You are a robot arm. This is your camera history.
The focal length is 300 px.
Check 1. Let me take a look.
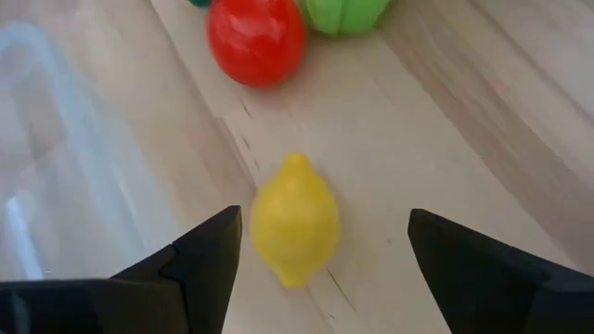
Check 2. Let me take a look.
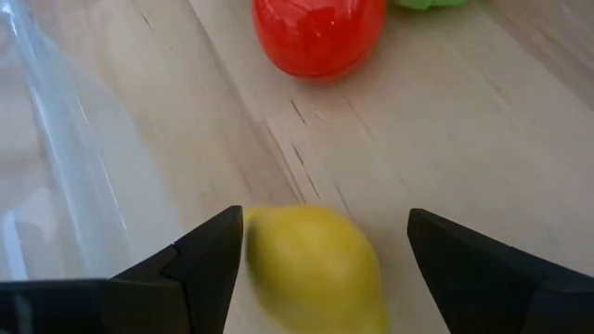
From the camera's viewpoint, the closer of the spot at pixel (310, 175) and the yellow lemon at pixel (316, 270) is the yellow lemon at pixel (316, 270).
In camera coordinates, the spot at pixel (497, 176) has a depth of 0.113 metres.
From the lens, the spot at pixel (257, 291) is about 0.108 metres away.
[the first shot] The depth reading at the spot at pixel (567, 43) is 0.150 metres.
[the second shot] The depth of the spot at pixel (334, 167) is 0.134 metres.
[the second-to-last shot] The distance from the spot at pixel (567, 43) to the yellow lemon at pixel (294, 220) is 0.162 metres.
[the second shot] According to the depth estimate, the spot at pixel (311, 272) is 0.097 metres from the camera.
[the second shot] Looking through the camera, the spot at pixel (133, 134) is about 0.176 metres away.
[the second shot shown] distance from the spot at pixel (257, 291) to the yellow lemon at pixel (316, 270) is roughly 0.025 metres
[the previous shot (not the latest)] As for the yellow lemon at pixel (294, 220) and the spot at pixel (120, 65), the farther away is the spot at pixel (120, 65).
